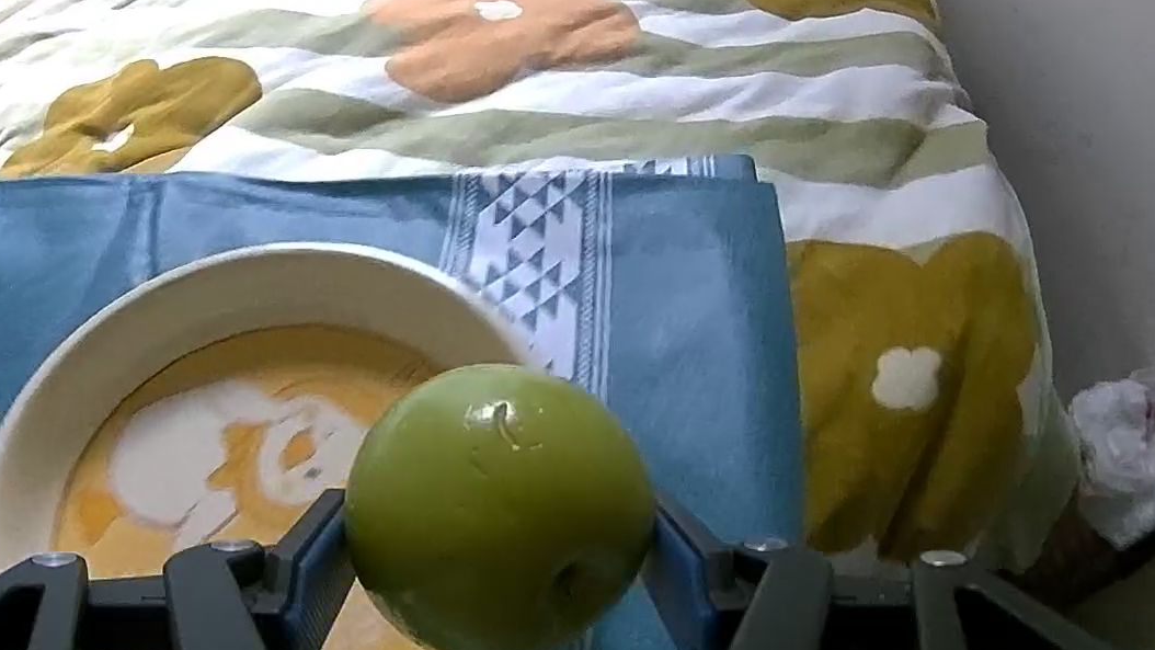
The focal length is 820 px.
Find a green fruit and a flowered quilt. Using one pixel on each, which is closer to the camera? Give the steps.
Green fruit: pixel (502, 508), depth ≈ 11.1 cm
Flowered quilt: pixel (362, 12), depth ≈ 81.5 cm
Comparison: 11.1 < 81.5
Closer to the camera: green fruit
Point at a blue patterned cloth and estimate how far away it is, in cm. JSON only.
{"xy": [642, 285], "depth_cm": 31.8}
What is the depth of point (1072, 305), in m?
0.734
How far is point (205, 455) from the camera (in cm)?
27.6
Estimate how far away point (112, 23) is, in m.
0.891
